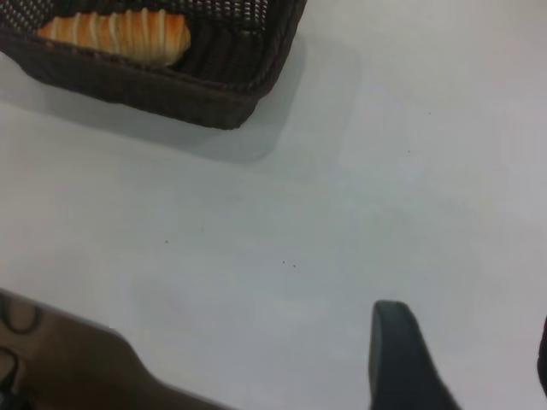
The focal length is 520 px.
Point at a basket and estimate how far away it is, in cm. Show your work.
Pixel: (154, 86)
Endpoints: (19, 64), (283, 64)
Size in the image = 283 - 19 = 264 px
Physical size ~ 25.1 cm
Depth = focal length * physical size / size in the image = 520 * 25.1 / 264 = 49.4 cm
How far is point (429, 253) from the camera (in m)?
0.48
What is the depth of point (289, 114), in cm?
55.0
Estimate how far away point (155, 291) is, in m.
0.45
